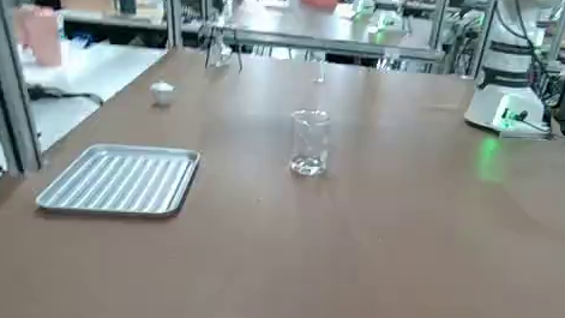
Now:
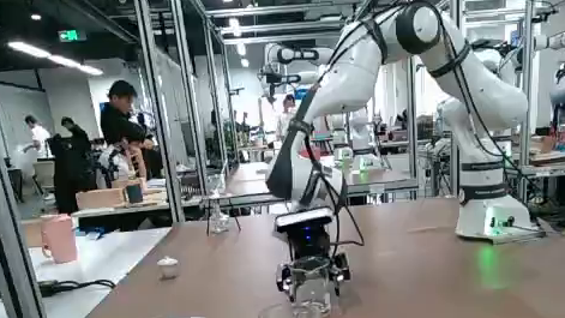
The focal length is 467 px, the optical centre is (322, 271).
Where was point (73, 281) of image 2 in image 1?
[58, 89]
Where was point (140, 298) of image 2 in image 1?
[131, 121]
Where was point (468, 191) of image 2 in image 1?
[489, 74]
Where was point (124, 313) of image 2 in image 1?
[113, 133]
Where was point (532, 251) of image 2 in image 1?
[535, 151]
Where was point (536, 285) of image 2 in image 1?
[531, 184]
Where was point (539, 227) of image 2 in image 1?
[548, 128]
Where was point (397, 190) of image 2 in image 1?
[413, 59]
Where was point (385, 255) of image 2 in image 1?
[388, 125]
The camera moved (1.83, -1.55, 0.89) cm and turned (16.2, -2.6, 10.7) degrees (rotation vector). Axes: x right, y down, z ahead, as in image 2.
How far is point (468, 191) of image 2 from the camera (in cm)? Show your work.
Match in image 1: (489, 74)
Lens distortion: small
With the camera's turn undone = (489, 74) rotated by (-16.2, 2.6, -10.7) degrees = (473, 187)
Disparity in x = 473 - 468 = 5 px, too small to triangulate
Depth ≈ 128.2 cm
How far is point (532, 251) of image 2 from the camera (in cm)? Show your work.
Match in image 1: (535, 151)
Lens distortion: small
With the camera's turn undone = (535, 151) rotated by (-16.2, 2.6, -10.7) degrees = (538, 246)
Disparity in x = 538 - 532 = 6 px, too small to triangulate
Depth ≈ 113.5 cm
